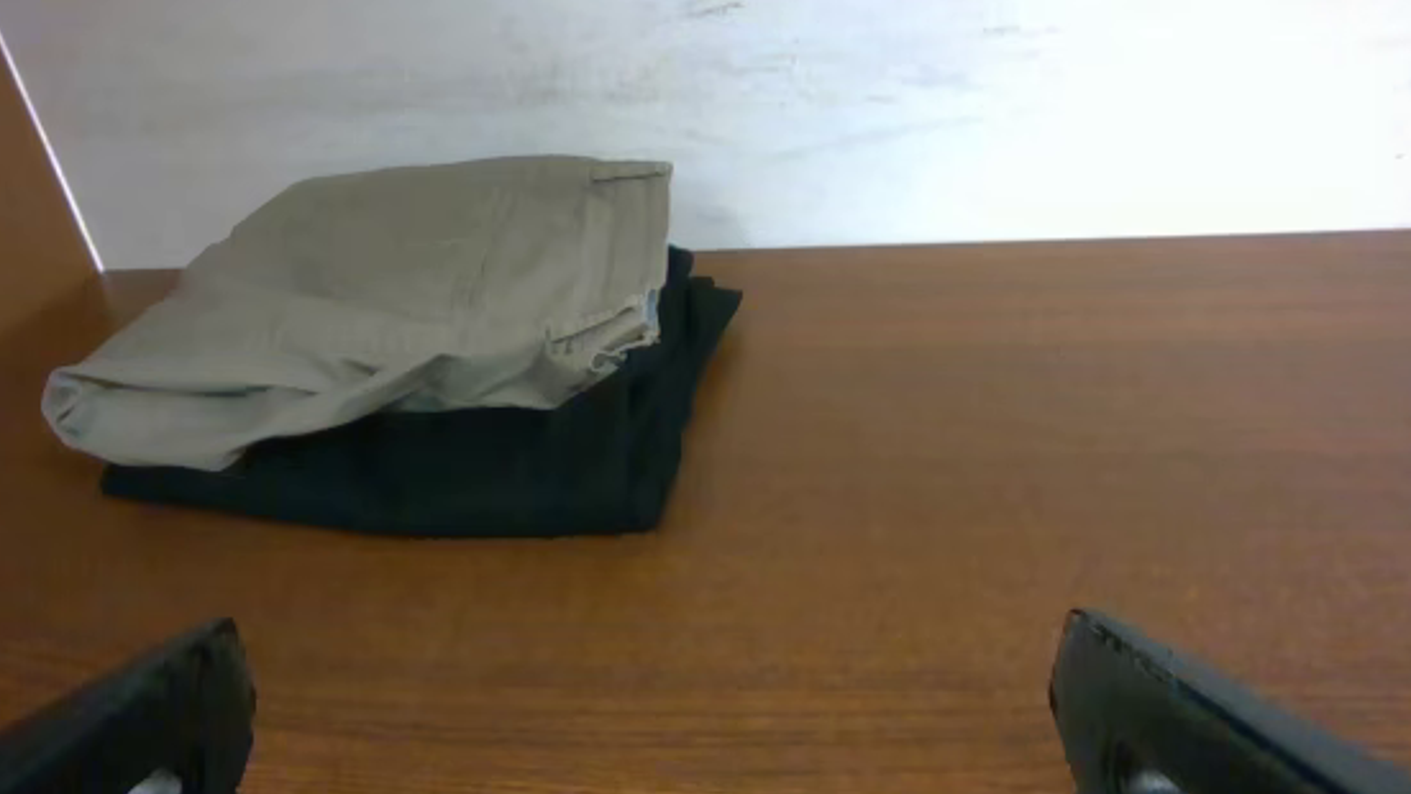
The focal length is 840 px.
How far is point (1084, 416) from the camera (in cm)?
41.3
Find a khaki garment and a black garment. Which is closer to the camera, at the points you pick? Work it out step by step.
Khaki garment: at (426, 285), depth: about 44.8 cm
Black garment: at (469, 472), depth: about 36.4 cm
Depths: 36.4 < 44.8
Closer to the camera: black garment
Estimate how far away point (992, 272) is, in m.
0.560
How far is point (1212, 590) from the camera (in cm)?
31.1
